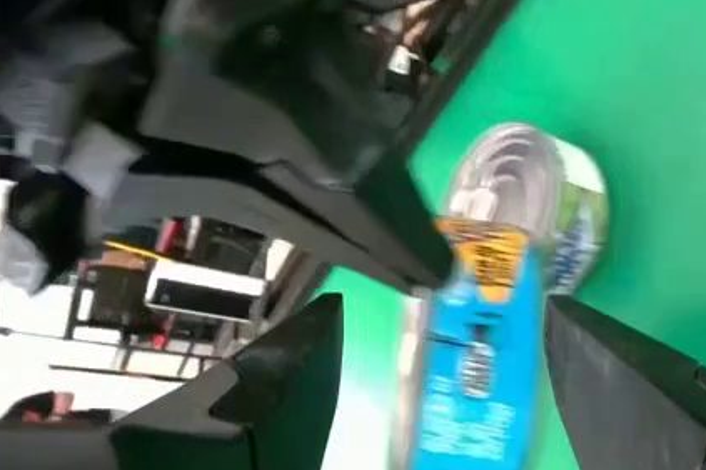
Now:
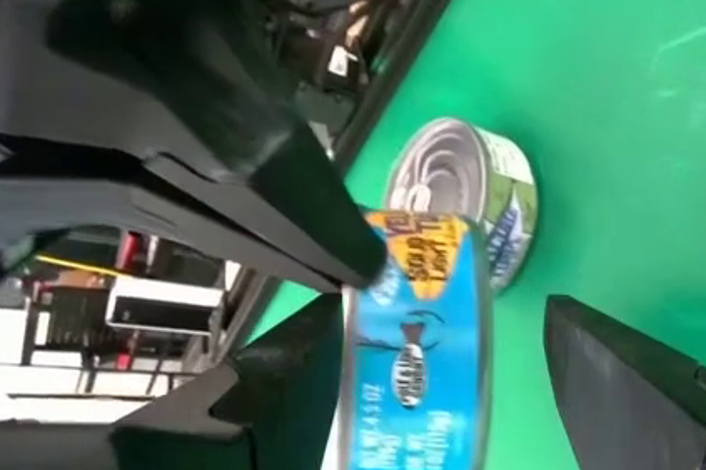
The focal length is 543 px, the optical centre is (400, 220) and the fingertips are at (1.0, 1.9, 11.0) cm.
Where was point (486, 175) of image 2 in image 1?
[554, 183]
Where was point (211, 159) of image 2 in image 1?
[322, 169]
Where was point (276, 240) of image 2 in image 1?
[367, 243]
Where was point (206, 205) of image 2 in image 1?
[306, 207]
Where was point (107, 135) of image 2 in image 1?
[237, 143]
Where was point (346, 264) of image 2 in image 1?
[425, 267]
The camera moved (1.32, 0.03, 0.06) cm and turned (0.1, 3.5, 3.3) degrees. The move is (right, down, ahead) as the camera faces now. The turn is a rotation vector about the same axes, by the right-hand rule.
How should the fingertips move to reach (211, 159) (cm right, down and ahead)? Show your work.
In image 1: (322, 169)
Lens distortion: small
Without the rotation = (322, 169) rotated by (-0.1, -3.5, -3.3) degrees = (285, 175)
Shift in x = 285 − 211 = 74 px
Pixels from centre = 285 − 400 = -115 px
Depth = (focal length × move right − pixels from centre × move ahead) / shift = (543 × 1.32 − (-115) × 0.06) / 74 = (716.76 − (-6.9)) / 74 = 723.66 / 74 = 9.8 cm
Right of the camera = (x − centre x) × depth / focal length = (211 − 400) × 9.8 / 543 = -3.4 cm
Down from the camera = (y − centre y) × depth / focal length = (159 − 220) × 9.8 / 543 = -1.1 cm
Offset = (right, down, depth) − fingertips = (-3.4, -1.1, 9.8) − (1.0, 1.9, 11.0) = (-4.4, -3.0, -1.2) cm
Between the fingers? no
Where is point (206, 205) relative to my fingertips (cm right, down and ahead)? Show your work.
In image 1: (306, 207)
Lens distortion: small
Without the rotation = (306, 207) rotated by (-0.1, -3.5, -3.3) degrees = (271, 214)
Shift in x = 271 − 206 = 65 px
Pixels from centre = 271 − 400 = -129 px
Depth = (focal length × move right − pixels from centre × move ahead) / shift = (543 × 1.32 − (-129) × 0.06) / 65 = (716.76 − (-7.74)) / 65 = 724.5 / 65 = 11.1 cm
Right of the camera = (x − centre x) × depth / focal length = (206 − 400) × 11.1 / 543 = -4.0 cm
Down from the camera = (y − centre y) × depth / focal length = (205 − 220) × 11.1 / 543 = -0.3 cm
Offset = (right, down, depth) − fingertips = (-4.0, -0.3, 11.1) − (1.0, 1.9, 11.0) = (-5.0, -2.2, 0.1) cm
Between the fingers? no
